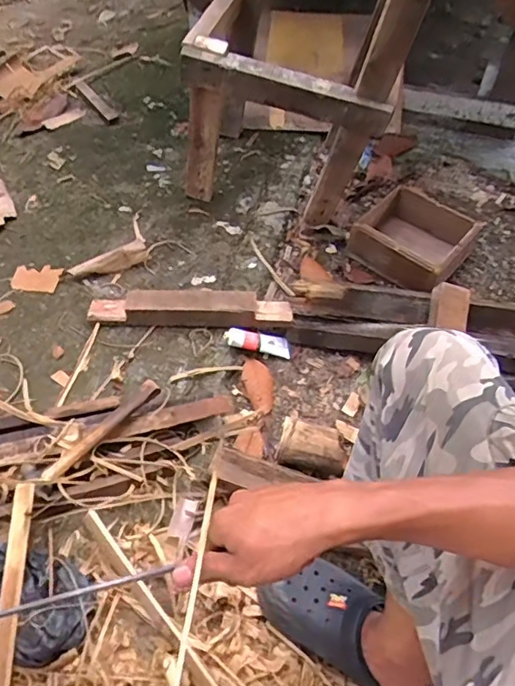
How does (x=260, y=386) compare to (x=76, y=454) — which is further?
(x=260, y=386)

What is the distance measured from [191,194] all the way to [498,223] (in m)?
0.837

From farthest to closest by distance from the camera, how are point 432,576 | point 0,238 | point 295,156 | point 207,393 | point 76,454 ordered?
point 295,156 → point 0,238 → point 207,393 → point 76,454 → point 432,576

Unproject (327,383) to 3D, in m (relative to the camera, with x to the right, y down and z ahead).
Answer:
(0.139, 0.081, 1.060)

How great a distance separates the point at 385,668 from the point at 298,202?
40.79 inches

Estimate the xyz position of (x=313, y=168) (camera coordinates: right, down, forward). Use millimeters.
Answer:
(151, -472, 1439)

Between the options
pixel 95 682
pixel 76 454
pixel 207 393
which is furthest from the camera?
pixel 207 393

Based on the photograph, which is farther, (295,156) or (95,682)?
(295,156)

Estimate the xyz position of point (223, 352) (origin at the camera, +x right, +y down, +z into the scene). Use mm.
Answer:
(-67, 19, 1042)

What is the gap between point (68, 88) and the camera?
59.70 inches

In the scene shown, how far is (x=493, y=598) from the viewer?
1.505ft

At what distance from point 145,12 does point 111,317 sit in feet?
4.303

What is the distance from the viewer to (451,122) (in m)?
1.633

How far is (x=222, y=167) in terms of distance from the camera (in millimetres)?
1359

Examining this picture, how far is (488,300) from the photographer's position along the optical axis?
4.130 feet

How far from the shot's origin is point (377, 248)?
3.959 feet

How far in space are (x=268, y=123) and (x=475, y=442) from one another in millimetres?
1209

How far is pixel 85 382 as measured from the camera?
38.70 inches

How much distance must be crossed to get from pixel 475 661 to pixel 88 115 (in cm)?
150.5

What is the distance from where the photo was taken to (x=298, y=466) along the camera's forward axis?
894 millimetres

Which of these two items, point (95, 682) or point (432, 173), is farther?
point (432, 173)

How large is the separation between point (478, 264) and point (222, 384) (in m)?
0.759

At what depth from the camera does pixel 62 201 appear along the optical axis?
1271mm
